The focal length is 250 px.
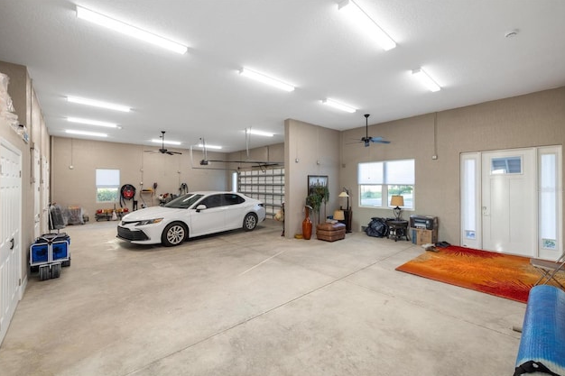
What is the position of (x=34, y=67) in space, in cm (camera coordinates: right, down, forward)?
(-383, -187, 378)

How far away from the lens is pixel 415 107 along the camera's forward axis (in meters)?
5.99

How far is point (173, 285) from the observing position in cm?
354

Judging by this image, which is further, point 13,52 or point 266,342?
point 13,52

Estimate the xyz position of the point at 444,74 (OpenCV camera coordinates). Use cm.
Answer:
(276, -194, 421)

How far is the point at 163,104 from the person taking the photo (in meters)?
5.64

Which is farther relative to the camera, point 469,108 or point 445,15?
point 469,108

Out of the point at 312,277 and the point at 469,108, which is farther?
the point at 469,108

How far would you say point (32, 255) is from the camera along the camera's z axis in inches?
141

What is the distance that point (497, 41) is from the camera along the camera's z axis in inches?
128

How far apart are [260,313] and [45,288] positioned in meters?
3.12

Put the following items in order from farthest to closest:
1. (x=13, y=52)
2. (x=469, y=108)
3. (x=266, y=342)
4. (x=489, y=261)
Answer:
1. (x=469, y=108)
2. (x=489, y=261)
3. (x=13, y=52)
4. (x=266, y=342)

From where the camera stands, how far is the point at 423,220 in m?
6.18

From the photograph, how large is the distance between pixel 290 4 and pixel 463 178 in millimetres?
5710

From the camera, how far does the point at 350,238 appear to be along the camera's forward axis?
6814 millimetres

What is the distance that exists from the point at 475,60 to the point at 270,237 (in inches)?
221

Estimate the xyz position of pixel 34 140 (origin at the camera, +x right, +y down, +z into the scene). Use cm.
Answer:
(-451, -87, 444)

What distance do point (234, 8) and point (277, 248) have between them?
454 centimetres

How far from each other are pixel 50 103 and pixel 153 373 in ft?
21.0

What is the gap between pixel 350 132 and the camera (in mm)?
8175

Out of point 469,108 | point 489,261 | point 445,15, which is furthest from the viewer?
point 469,108

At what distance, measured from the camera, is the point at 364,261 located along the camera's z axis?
15.4 ft

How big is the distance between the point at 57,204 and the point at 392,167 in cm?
1149
